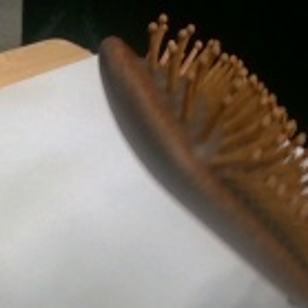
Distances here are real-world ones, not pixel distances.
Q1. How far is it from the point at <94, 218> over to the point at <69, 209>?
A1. 22 mm

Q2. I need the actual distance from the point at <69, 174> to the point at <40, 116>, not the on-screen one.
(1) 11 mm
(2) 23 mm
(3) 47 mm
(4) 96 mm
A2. 4

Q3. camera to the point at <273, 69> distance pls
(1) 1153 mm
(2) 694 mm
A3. 1

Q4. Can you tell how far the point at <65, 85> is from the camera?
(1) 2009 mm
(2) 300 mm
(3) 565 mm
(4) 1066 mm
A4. 3

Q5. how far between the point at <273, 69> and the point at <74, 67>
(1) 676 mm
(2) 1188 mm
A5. 1

